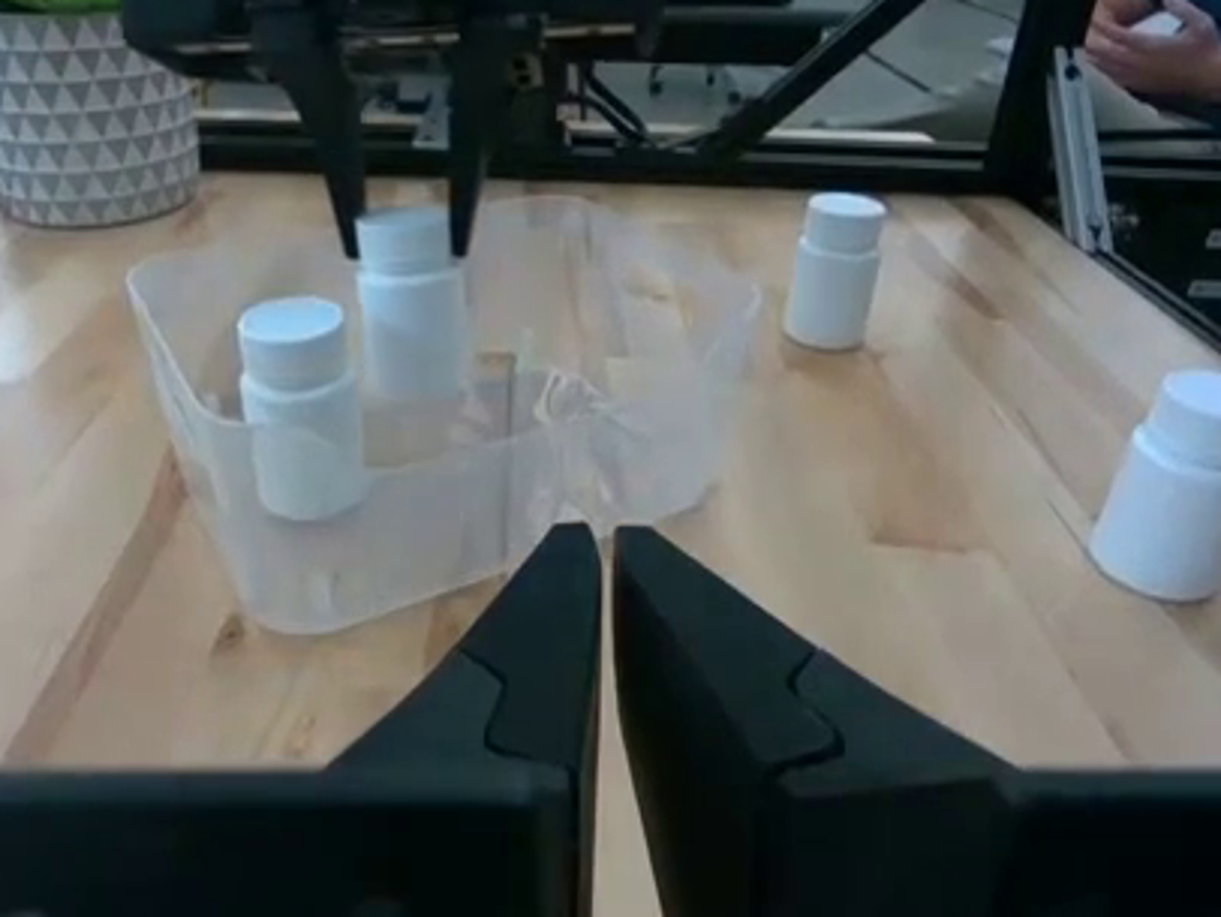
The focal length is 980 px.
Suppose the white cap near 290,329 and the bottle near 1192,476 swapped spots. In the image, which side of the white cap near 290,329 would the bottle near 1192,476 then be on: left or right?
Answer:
left
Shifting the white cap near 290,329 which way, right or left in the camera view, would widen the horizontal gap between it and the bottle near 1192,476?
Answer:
left
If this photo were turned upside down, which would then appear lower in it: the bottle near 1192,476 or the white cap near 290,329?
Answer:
the white cap
